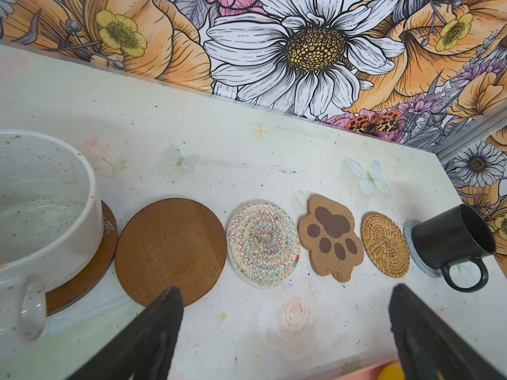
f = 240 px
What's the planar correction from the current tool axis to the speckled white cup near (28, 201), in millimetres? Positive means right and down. -230, 36
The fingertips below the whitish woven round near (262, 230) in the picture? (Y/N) Y
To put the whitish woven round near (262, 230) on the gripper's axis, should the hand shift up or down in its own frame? down
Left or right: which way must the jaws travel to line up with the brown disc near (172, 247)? left
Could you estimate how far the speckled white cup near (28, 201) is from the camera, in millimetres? 214
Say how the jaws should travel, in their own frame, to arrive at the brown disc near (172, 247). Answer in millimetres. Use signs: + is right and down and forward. -121, 100, 132
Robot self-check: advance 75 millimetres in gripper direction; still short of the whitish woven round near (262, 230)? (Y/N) Y
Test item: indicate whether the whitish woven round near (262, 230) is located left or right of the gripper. left
